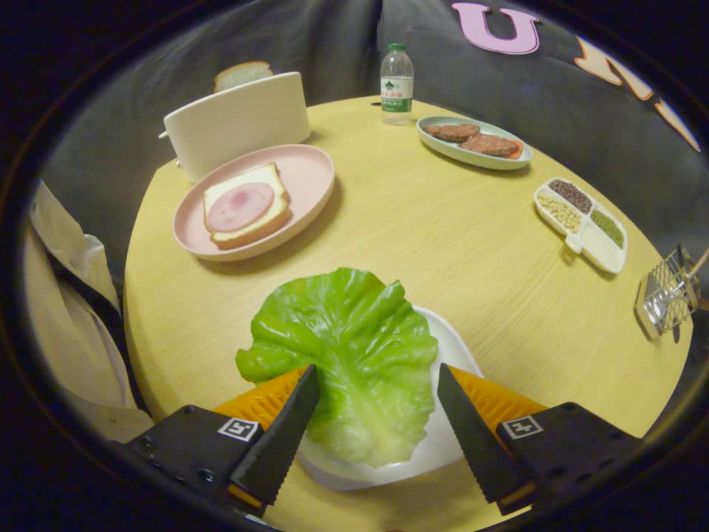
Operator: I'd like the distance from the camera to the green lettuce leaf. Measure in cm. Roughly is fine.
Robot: 15
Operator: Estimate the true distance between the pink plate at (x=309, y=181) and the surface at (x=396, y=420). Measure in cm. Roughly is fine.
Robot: 29
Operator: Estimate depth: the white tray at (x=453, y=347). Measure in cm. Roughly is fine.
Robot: 16
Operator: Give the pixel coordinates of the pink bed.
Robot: No pink bed visible.
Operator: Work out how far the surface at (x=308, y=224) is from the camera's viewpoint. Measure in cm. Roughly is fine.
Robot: 26
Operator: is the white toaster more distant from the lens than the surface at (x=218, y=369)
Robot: Yep.
